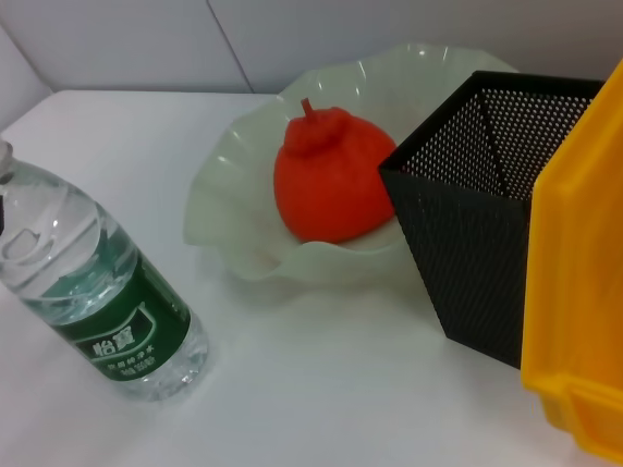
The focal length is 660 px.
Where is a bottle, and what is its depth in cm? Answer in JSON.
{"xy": [113, 316], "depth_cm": 32.1}
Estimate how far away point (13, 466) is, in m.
0.39
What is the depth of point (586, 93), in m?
0.26
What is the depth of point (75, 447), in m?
0.38
